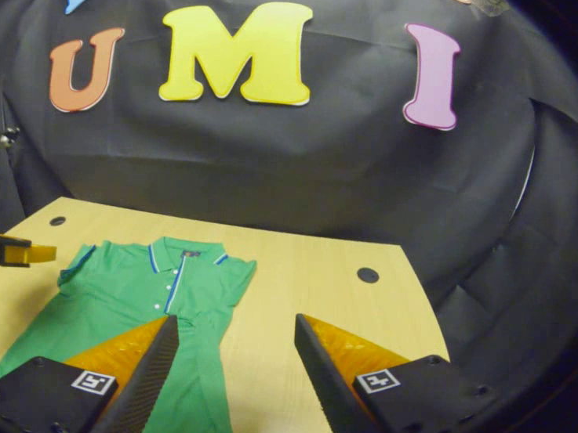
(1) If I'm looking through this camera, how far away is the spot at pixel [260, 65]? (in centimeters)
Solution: It's about 44.5 centimeters away.
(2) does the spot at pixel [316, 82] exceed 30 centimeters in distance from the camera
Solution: Yes.
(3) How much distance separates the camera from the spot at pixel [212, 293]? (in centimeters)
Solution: Close to 42.0 centimeters.
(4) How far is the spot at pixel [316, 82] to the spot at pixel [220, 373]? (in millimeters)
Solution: Roughly 617 millimeters.
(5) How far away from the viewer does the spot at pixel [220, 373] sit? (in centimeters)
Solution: I'd say 28.0 centimeters.
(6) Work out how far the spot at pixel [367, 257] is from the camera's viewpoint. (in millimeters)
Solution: The spot at pixel [367, 257] sits about 610 millimeters away.
